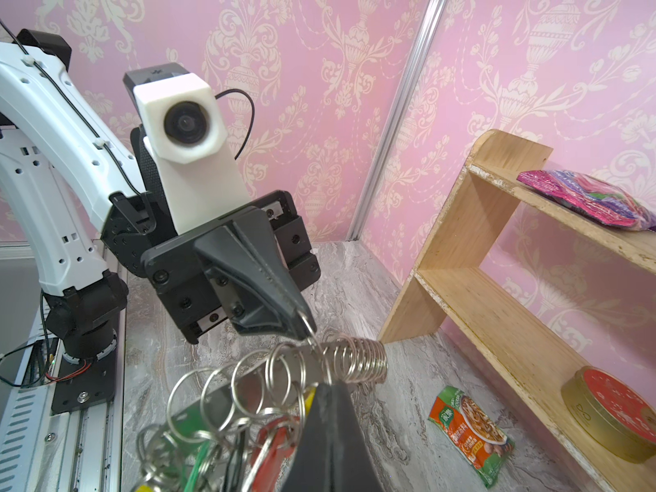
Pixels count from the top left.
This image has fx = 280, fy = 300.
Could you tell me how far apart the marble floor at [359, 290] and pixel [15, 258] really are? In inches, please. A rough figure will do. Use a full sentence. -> Measured in 3D, the distance from the marble floor at [359, 290] to pixel [15, 258] is 31 inches.
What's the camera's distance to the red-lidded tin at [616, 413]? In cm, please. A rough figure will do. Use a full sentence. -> Looking through the camera, the red-lidded tin at [616, 413] is about 34 centimeters away.
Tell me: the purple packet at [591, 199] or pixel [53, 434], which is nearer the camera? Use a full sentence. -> Of the purple packet at [591, 199] and pixel [53, 434], the lower depth value goes to the purple packet at [591, 199].
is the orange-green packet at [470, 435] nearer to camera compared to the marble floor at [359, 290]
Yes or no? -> Yes.
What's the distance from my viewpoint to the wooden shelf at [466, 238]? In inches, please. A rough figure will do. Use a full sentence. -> The distance between the lens and the wooden shelf at [466, 238] is 22 inches.
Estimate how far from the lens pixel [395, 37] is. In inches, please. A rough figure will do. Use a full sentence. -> Pixel [395, 37] appears at a camera distance of 30 inches.
